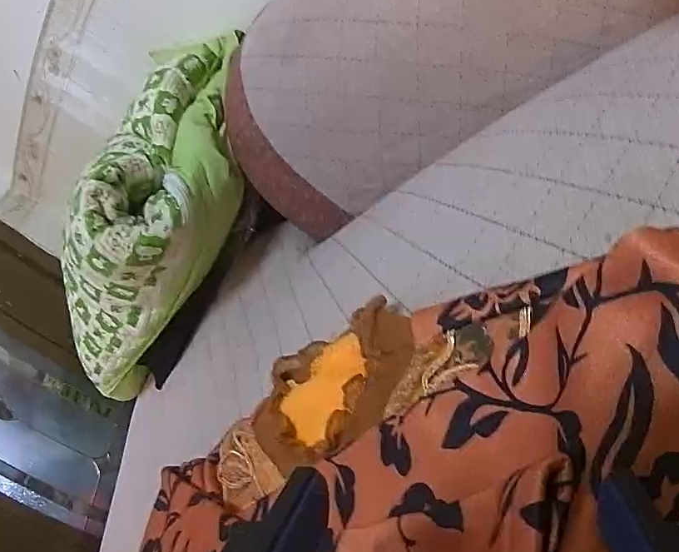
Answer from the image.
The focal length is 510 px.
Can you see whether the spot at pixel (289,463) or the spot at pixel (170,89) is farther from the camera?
The spot at pixel (170,89).
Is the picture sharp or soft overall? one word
Soft
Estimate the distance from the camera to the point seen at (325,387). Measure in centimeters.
29.0 centimetres.
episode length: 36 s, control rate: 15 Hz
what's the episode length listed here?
The episode length is 36 s.
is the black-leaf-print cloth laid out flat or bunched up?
Somewhat bunched up
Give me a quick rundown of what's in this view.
An orange garment with a black leaf pattern lies on a pale, lined fabric surface, with brown and bright yellow-orange fabric showing at its edge. A green and white patterned bundle sits near a large pale rounded piece with a reddish-brown band. Two dark gripper tips poke in at the bottom.
